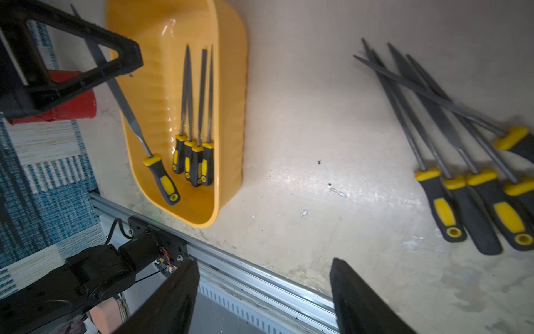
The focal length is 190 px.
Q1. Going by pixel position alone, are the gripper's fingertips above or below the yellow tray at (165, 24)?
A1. below

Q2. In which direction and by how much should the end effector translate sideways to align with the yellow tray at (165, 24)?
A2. 13.6 cm to the left

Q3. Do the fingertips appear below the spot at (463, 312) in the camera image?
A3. no

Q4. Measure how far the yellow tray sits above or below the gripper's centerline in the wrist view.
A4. 13.4 cm up

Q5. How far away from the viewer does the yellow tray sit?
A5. 25.4 cm

